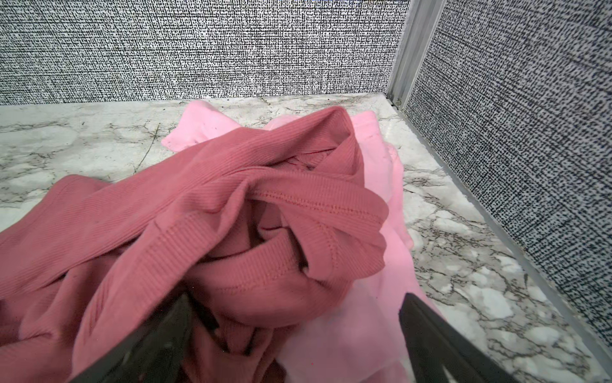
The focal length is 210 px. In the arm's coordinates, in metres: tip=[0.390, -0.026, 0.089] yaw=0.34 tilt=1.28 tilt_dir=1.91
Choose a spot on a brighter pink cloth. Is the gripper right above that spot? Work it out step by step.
Brighter pink cloth: pixel (349, 346)
Spot straight below the gripper: (294, 320)
Gap right in the image ≈ 0.029 m
Gap up in the image ≈ -0.007 m
Image right, in the arm's axes = (cos(yaw), sin(yaw)) = (cos(0.34), sin(0.34)) = (0.943, 0.333)
Image up, in the arm's axes = (-sin(yaw), cos(yaw)) = (-0.333, 0.943)
Move = gap right × image right + gap up × image up = 0.029 × (0.943, 0.333) + (-0.007) × (-0.333, 0.943) = (0.030, 0.003) m
Goal = tip + move = (0.390, -0.026) + (0.030, 0.003) = (0.420, -0.023) m
Distance to move = √(0.030² + 0.003²) = 0.030 m
Lined up (within 0.02 m)? 0.030 ≥ 0.02, so no
